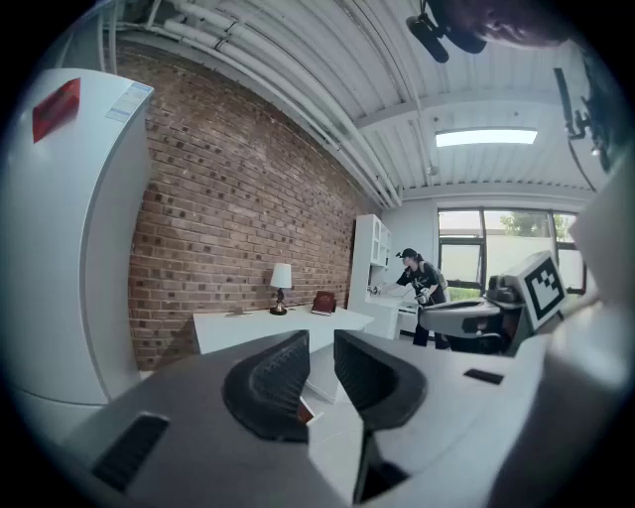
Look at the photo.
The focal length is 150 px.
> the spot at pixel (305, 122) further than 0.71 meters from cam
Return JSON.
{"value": true}
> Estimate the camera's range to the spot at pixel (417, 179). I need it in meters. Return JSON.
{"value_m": 2.39}
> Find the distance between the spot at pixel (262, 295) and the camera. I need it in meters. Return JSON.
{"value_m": 1.08}
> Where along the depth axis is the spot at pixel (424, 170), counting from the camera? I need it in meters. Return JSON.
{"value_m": 2.10}
